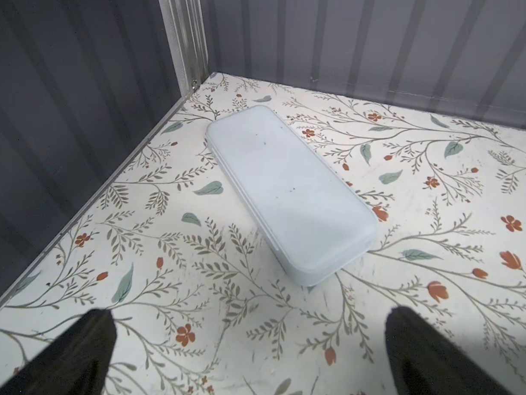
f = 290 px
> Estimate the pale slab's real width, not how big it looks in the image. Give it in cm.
My estimate is 9.1 cm.
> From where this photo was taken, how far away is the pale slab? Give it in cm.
About 27.2 cm.
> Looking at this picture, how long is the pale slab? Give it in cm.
Approximately 19.8 cm.
